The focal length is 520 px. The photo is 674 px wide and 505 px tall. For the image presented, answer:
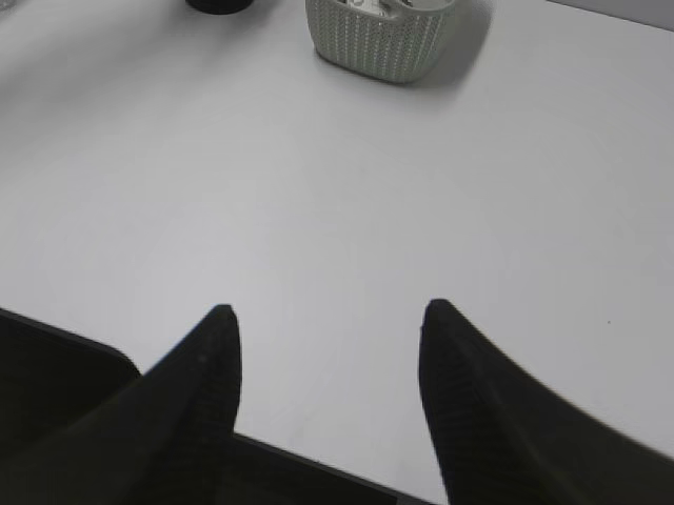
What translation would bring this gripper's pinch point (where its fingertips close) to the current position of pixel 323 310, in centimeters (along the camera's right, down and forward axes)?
(-1.0, 3.0, 24.5)

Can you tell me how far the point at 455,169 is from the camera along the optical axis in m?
0.45

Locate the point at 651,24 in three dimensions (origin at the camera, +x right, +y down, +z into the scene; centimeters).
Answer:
(36.0, -24.1, 60.1)

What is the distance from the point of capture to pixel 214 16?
55.5 cm

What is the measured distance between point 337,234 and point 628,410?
0.23m

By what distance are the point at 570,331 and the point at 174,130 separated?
35.9 centimetres

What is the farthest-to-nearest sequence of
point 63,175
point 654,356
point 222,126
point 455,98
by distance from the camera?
point 455,98 > point 222,126 > point 63,175 > point 654,356

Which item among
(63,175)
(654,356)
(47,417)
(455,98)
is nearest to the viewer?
(47,417)

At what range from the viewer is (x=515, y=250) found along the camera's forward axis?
1.337 ft

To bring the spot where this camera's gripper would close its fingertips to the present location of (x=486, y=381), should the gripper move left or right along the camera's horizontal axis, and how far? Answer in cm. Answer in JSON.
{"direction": "right", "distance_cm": 2.5}

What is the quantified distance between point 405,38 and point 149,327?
32.2cm

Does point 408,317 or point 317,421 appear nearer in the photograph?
point 317,421

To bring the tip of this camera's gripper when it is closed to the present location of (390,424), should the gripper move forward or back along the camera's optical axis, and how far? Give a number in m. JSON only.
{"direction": "forward", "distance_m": 0.203}

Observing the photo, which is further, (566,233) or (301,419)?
(566,233)

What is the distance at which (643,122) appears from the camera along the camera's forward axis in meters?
0.50

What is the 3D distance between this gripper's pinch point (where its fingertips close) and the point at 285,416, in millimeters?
223

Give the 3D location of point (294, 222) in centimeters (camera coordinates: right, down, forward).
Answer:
(-3.6, -0.9, 40.9)

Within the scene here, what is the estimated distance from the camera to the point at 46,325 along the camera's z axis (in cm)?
34.7

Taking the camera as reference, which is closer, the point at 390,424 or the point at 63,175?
the point at 390,424

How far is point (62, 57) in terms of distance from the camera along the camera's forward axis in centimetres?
49.9

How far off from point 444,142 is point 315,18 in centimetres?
16.9

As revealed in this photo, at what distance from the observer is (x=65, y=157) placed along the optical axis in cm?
42.9

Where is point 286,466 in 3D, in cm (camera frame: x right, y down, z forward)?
(-3.1, 13.8, 30.8)

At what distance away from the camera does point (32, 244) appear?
14.99 inches

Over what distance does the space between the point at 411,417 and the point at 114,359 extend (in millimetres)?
193

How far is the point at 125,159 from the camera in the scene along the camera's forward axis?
0.43m
